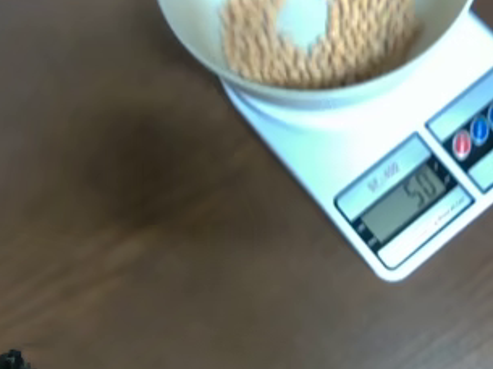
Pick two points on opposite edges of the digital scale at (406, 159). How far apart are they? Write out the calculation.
Physical span ≈ 15.5 cm
Opposite edges: (306, 188), (490, 32)
Span in the image = √((490 - 306)² + (188 - 32)²) = 241 px
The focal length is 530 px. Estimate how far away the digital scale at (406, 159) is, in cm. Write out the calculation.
Distance from the camera = focal length × physical span / span in the image = 530 × 15.5 / 241 = 34.1 cm
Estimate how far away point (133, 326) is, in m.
0.332
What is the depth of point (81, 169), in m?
0.358
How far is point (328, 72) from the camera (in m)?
0.311
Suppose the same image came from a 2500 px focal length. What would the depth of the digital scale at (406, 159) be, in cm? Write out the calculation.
Distance from the camera = focal length × physical span / span in the image = 2500 × 15.5 / 241 = 160.8 cm
